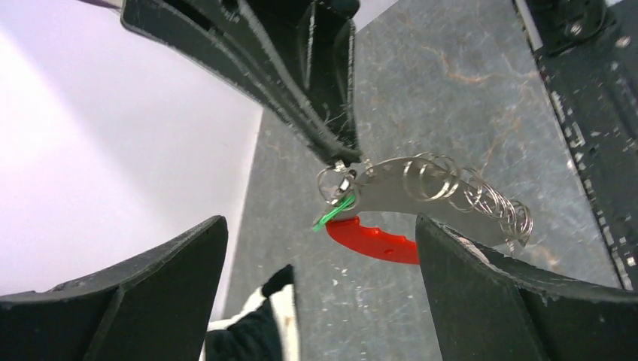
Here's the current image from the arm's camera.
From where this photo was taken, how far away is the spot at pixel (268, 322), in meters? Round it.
0.56 m
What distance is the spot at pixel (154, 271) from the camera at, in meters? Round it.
0.09 m
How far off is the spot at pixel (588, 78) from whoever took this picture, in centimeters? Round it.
37 cm
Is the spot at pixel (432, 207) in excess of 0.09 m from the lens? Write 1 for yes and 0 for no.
1
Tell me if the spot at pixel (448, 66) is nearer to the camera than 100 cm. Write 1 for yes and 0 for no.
1
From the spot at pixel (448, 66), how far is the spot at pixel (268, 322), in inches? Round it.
21 in
